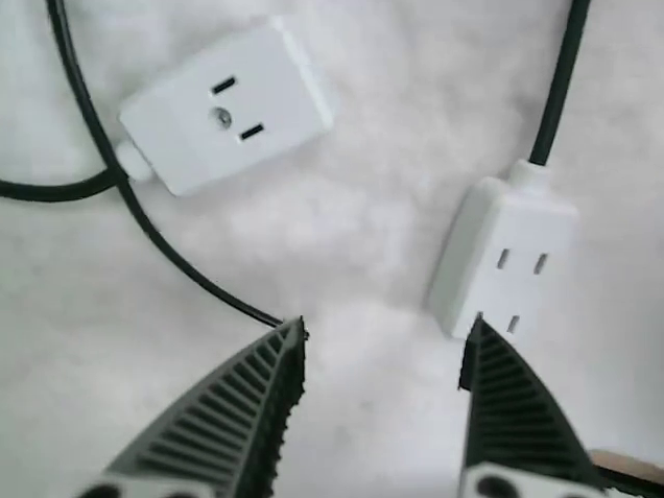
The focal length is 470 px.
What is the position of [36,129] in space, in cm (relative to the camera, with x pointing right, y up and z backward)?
(-7.4, 3.0, -11.8)

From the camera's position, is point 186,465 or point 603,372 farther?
point 603,372

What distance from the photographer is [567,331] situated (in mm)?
166

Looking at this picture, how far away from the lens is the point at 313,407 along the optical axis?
17.5cm

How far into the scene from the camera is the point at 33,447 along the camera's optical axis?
0.593 ft

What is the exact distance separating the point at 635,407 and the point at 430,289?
11.5cm

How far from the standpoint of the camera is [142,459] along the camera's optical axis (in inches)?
3.19

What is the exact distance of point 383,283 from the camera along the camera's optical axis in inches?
5.80

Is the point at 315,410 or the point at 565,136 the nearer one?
the point at 565,136

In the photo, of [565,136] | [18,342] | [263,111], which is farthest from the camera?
[18,342]

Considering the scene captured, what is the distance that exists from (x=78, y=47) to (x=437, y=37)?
8.3 centimetres

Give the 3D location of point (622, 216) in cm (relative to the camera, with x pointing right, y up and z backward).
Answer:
(8.7, 1.0, -14.4)

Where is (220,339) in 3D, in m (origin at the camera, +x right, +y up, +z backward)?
(-0.037, -0.030, -0.156)

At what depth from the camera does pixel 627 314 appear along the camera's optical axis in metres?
0.166

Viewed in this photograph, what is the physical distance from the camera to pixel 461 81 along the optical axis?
0.116 meters

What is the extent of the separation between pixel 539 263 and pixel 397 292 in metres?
0.042

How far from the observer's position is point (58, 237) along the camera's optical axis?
0.134m

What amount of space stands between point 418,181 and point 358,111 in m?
0.026

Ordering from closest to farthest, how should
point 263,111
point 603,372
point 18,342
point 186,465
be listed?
point 186,465
point 263,111
point 18,342
point 603,372

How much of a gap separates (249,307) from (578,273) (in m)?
0.105

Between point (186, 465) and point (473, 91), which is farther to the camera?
point (473, 91)

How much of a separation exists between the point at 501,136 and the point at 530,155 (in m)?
0.011

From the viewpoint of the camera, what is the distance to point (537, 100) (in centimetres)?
12.0
